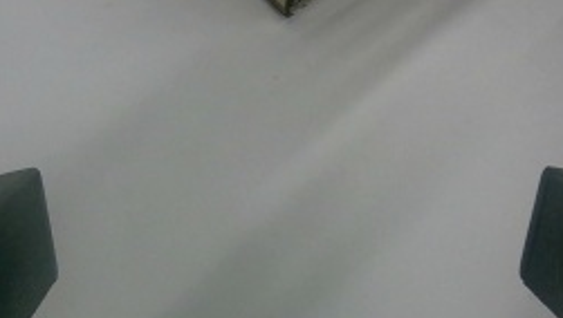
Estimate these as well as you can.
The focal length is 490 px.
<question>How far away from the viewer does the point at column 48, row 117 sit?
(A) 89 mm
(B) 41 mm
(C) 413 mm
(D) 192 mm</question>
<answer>D</answer>
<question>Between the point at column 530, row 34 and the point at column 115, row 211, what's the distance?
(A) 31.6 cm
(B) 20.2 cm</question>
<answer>B</answer>
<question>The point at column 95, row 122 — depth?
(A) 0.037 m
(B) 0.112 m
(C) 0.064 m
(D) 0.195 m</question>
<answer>D</answer>
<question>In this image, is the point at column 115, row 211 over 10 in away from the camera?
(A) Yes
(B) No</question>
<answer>B</answer>
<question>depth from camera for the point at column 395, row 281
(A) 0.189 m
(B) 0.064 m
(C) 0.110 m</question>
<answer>A</answer>
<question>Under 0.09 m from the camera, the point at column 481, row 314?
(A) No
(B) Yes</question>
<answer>A</answer>
